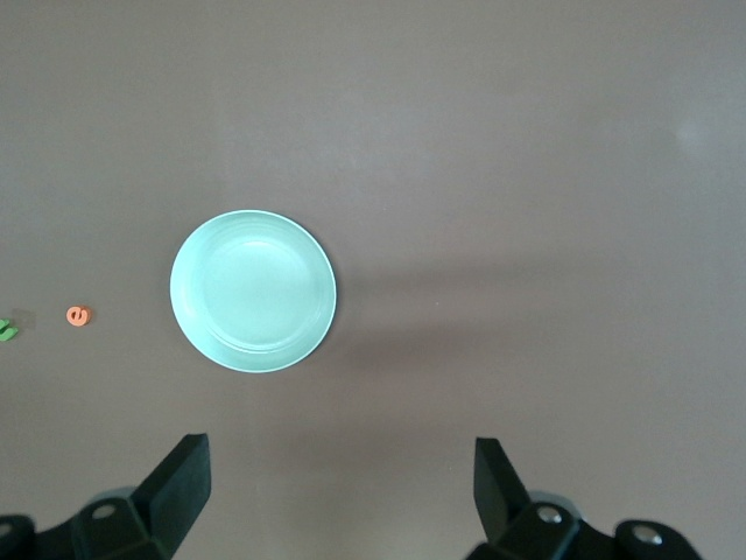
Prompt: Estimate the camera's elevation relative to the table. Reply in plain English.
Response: It's 55.0 centimeters up.

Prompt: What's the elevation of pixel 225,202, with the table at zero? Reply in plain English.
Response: Its height is 0.0 centimeters.

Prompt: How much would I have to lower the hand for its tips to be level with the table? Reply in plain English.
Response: The tips are 39.8 centimeters up.

